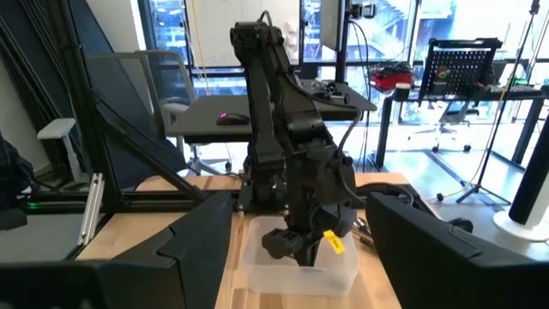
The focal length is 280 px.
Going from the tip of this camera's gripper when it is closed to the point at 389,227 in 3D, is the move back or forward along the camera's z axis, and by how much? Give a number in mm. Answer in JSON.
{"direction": "back", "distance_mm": 22}

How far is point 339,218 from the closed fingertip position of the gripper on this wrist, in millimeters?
320

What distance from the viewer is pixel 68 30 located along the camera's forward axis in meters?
0.504

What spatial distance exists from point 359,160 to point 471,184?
96.0cm

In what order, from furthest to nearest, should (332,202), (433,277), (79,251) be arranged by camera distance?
(79,251) → (332,202) → (433,277)

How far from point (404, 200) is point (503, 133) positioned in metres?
3.606

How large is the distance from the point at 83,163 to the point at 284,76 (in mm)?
1648

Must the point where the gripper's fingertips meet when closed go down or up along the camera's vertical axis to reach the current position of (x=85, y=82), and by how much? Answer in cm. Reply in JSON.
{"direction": "up", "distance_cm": 15.9}

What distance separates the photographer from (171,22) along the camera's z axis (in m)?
3.159

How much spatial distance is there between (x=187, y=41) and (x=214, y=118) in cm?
226.1

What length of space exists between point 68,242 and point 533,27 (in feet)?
9.445

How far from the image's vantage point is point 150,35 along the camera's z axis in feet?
10.459

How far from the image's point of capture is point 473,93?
201.9 cm

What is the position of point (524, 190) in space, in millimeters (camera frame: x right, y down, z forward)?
(1599, 240, 1799)

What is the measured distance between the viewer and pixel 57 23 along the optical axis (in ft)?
1.622

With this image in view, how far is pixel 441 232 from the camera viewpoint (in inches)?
2.83

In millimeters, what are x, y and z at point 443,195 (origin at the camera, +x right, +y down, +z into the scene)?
(1330, 334, 2252)

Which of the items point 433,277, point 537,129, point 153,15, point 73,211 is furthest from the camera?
point 153,15

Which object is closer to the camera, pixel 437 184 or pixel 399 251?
pixel 399 251

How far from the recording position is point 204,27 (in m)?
2.942

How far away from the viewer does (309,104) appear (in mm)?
443

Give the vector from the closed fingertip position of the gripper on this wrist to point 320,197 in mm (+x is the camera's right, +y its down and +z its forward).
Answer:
(43, 38, 255)

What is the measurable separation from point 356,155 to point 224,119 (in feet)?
6.847

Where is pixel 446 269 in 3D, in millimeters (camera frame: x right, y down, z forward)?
(39, 27, 64)

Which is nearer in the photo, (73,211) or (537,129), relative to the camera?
(73,211)

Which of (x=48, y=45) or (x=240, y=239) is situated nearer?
(x=240, y=239)

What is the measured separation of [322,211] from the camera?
42.1cm
